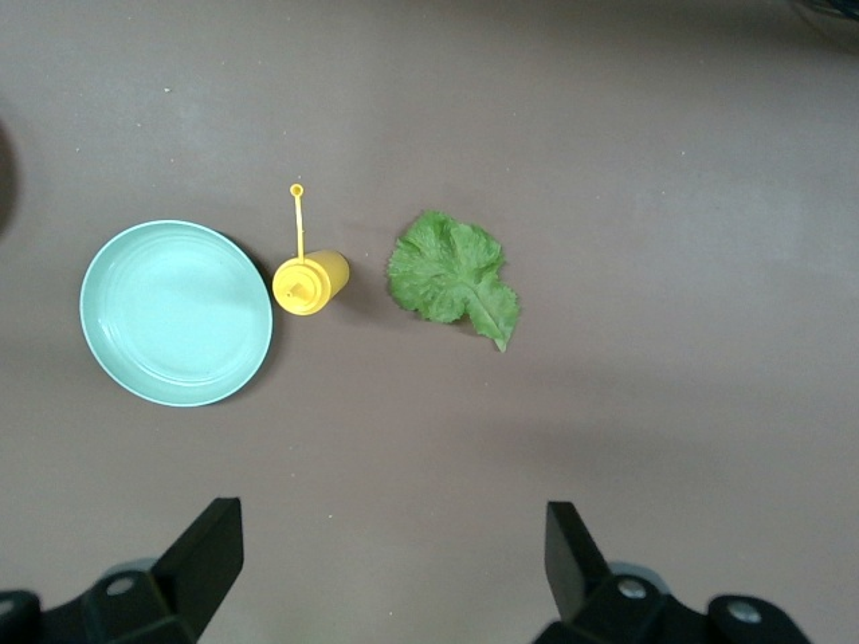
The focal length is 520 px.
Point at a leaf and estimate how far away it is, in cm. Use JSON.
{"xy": [446, 262], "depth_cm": 53.6}
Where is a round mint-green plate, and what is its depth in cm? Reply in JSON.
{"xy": [175, 298], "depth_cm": 55.5}
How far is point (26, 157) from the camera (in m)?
0.533
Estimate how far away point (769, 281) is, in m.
0.566
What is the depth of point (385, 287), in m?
0.566
